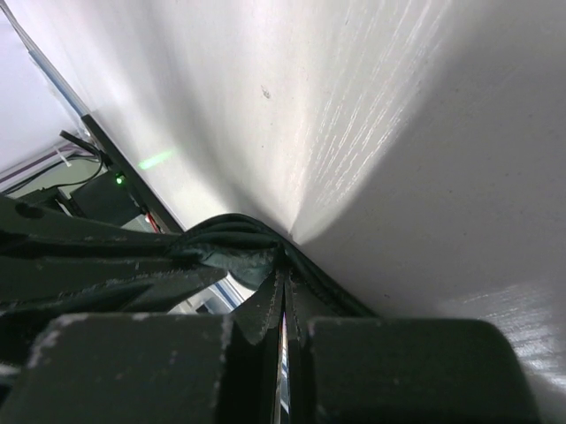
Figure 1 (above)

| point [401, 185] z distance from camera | 7.5 cm. |
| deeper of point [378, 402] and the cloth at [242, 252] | The cloth at [242, 252]. |
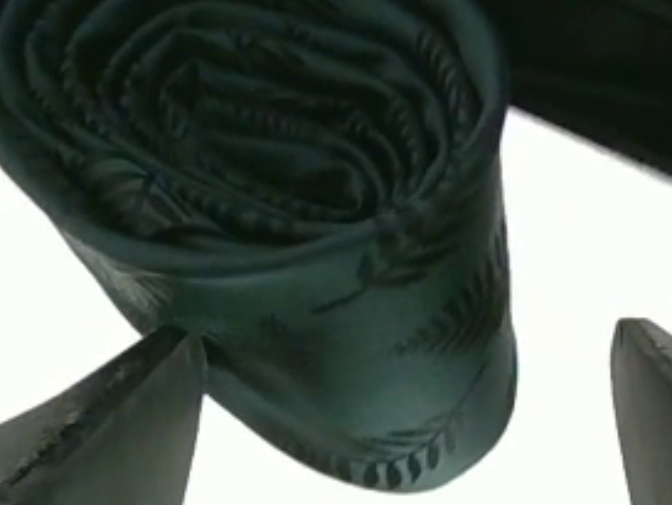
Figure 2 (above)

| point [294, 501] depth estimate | 29.1 cm. |
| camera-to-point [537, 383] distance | 30.5 cm. |
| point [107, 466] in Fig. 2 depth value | 10.5 cm. |
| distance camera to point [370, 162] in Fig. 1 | 7.8 cm. |
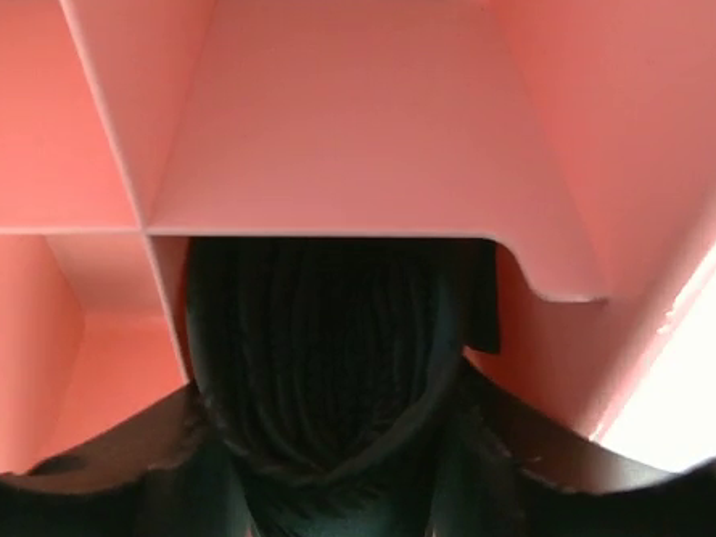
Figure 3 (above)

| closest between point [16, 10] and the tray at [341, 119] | The tray at [341, 119]. |
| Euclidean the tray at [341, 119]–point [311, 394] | 4.5 cm. |
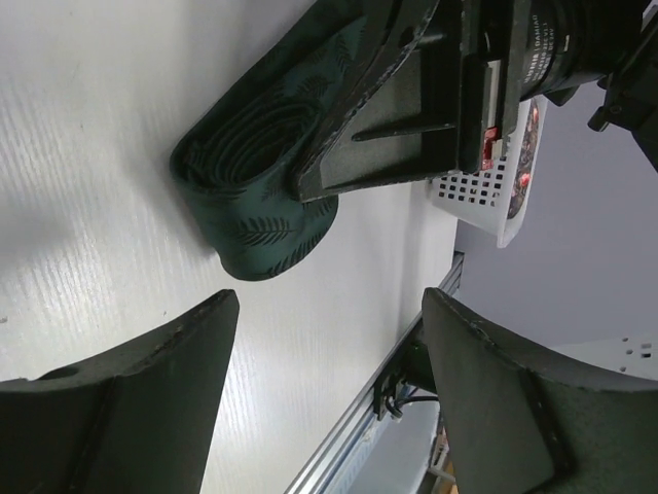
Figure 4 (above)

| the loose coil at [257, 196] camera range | 17.9 cm. |
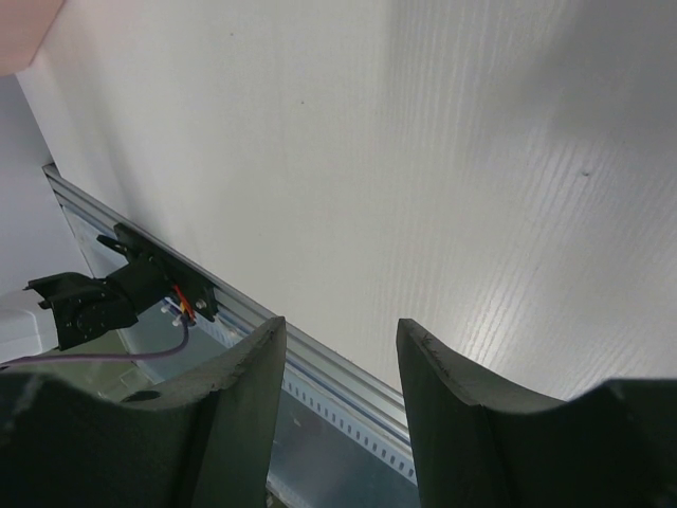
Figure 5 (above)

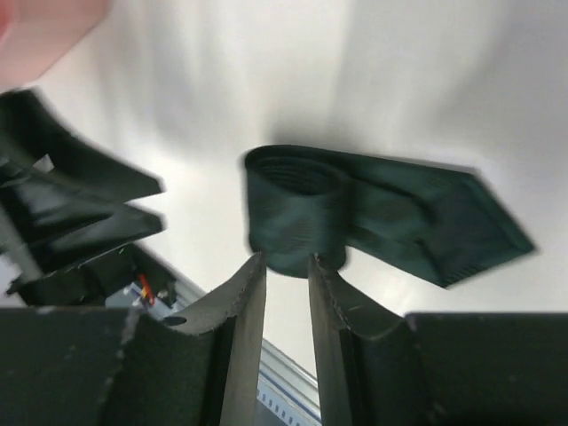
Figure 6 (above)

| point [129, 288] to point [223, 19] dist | 43.0 cm. |
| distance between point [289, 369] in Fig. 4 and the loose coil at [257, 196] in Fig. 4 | 18.6 cm. |
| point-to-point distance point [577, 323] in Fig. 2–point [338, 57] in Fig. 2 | 17.7 cm. |
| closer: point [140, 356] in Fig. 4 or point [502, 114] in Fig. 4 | Point [140, 356] in Fig. 4. |
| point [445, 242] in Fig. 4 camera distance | 68.6 cm. |
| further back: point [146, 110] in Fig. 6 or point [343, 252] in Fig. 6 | Point [146, 110] in Fig. 6. |
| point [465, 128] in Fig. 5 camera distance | 22.4 cm. |
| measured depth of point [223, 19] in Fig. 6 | 25.7 cm. |
